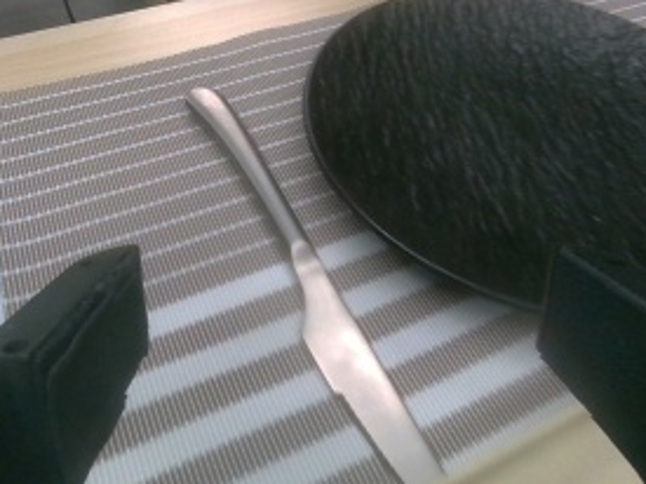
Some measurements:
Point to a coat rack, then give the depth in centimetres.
Coat rack not found.
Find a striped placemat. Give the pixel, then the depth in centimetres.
[102, 179], 22.1 centimeters
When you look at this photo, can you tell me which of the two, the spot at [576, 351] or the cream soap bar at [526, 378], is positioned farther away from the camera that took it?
Can't see any cream soap bar.
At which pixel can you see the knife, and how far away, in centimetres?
[313, 299], 19.3 centimeters
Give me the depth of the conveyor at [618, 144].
No conveyor in this image.
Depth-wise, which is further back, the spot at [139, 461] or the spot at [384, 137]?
The spot at [384, 137].
